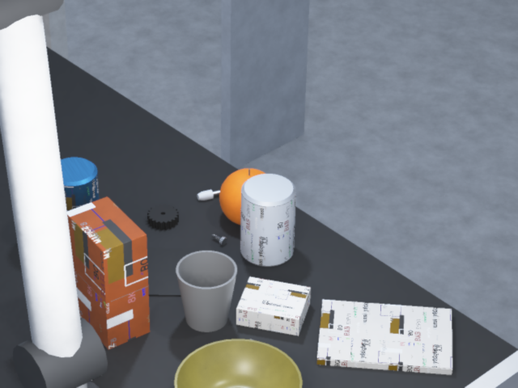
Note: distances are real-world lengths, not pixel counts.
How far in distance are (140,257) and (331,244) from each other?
344 mm

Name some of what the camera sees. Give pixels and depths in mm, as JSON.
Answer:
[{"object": "gear", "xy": [163, 217], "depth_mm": 2118}, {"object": "cup", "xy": [206, 288], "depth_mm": 1884}]

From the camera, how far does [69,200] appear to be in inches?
79.22

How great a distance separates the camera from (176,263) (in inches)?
80.82

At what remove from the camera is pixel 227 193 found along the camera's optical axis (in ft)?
6.86

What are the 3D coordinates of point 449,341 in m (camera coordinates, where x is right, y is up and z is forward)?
(0.245, -0.190, 1.920)

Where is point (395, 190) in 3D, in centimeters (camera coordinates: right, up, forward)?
(34.9, 0.9, 382.7)

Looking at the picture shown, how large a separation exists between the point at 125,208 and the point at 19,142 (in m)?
0.61

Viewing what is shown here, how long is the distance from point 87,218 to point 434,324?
470 millimetres

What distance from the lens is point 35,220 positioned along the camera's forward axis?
160.5 cm

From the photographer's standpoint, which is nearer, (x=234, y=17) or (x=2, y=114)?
(x=2, y=114)

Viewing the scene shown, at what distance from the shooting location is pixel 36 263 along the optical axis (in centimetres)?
163.5

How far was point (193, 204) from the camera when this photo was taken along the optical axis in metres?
2.17

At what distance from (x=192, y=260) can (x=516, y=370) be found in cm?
56.7

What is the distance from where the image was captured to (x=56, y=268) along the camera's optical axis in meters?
1.64

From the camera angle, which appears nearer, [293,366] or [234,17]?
[293,366]

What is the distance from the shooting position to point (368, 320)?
1951mm

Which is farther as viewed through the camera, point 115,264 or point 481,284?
point 481,284
